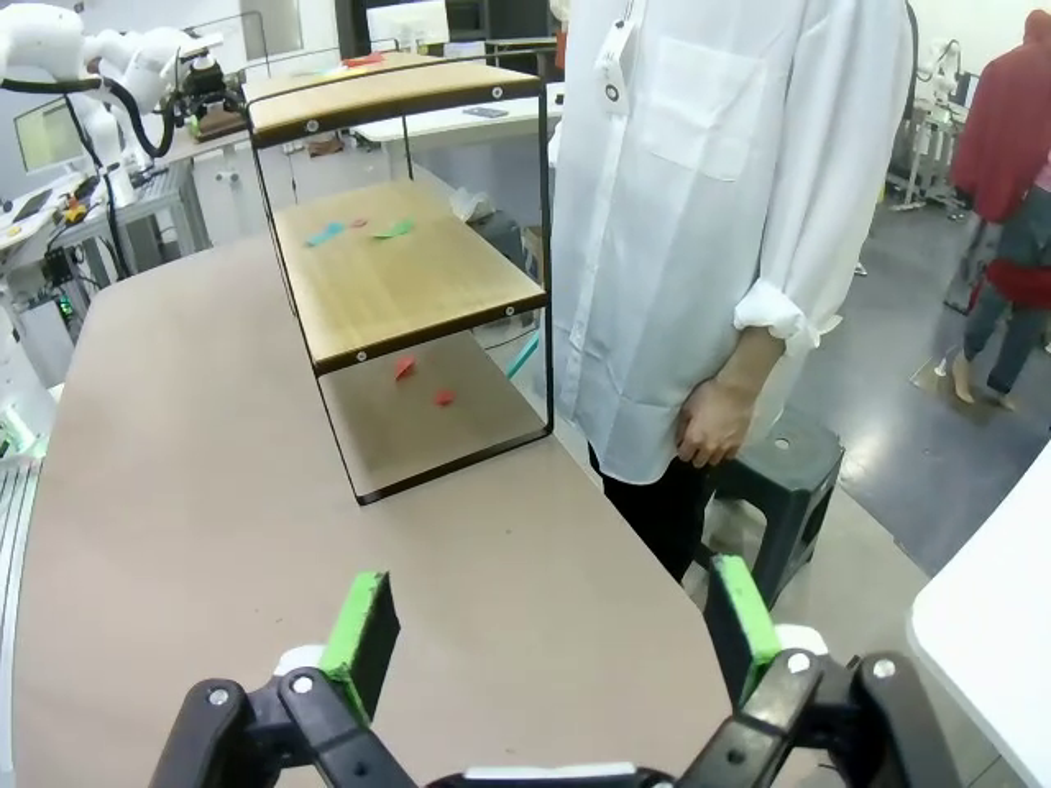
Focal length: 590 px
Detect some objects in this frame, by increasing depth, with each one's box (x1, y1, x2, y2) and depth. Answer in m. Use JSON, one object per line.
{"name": "white table", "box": [910, 448, 1051, 788], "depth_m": 0.381}
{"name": "dark gray plastic stool", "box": [714, 409, 844, 607], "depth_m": 1.105}
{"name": "white table", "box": [355, 84, 565, 179], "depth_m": 1.732}
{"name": "white table", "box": [158, 128, 250, 164], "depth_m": 2.013}

